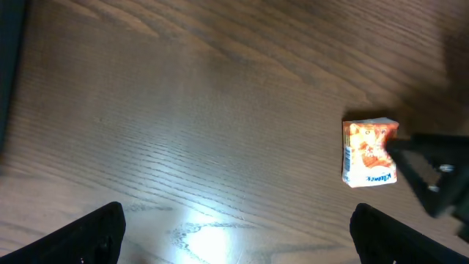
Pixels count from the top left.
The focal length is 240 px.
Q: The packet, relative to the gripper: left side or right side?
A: I'd say right.
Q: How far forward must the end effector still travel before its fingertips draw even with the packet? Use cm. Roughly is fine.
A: Roughly 15 centimeters.
